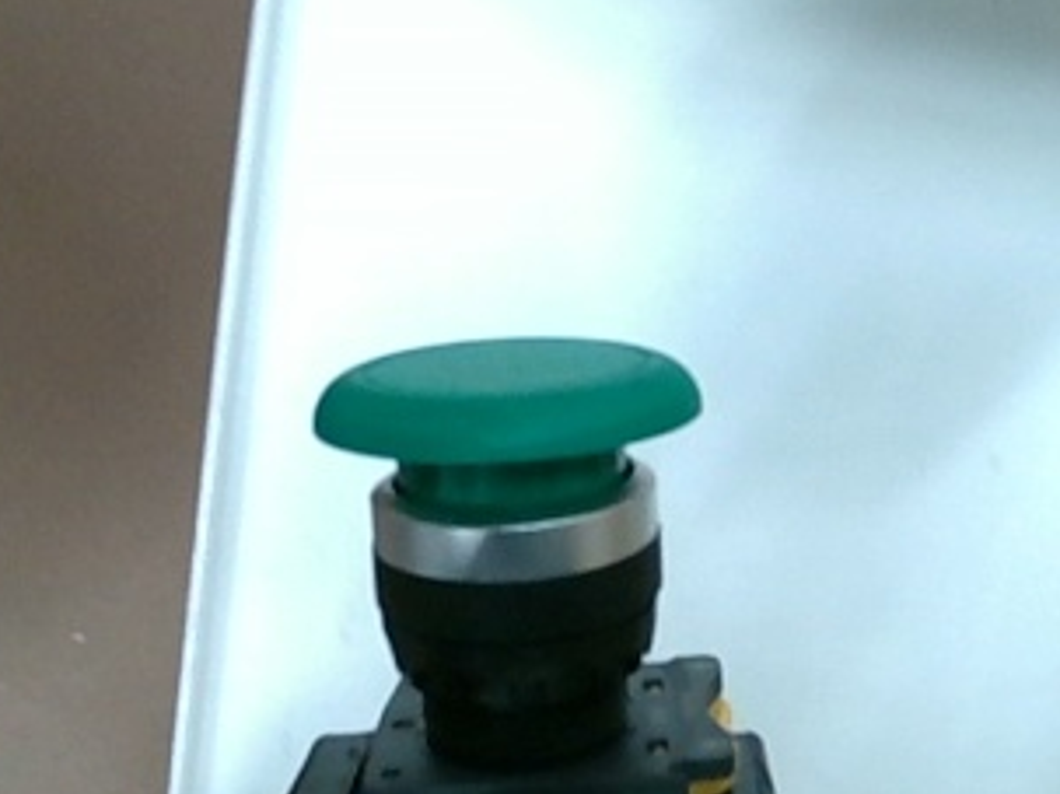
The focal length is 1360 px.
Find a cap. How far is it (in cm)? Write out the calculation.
Location: (512, 400)
Edges: (316, 431), (666, 431)
Apparent span = 666 - 316 = 350 px
Real span ≈ 3.5 cm
Distance = focal length * real span / apparent span = 1360 * 3.5 / 350 = 13.6 cm
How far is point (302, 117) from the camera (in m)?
0.224
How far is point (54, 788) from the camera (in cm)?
34.8
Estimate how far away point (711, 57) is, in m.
0.224
